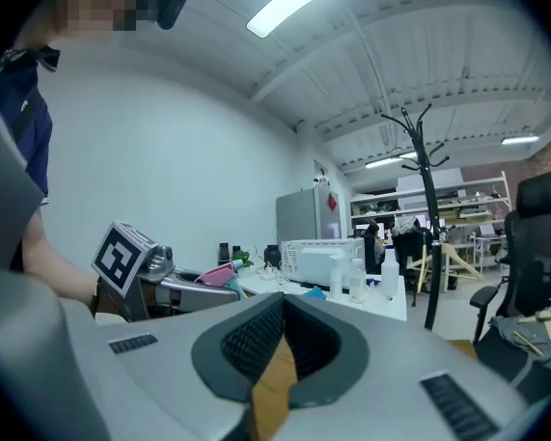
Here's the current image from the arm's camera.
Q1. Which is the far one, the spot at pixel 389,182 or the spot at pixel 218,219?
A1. the spot at pixel 389,182

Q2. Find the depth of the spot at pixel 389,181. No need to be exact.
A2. 3276 millimetres

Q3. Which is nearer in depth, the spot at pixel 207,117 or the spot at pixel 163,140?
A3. the spot at pixel 163,140

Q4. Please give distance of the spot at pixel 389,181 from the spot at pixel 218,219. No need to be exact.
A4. 4284 millimetres

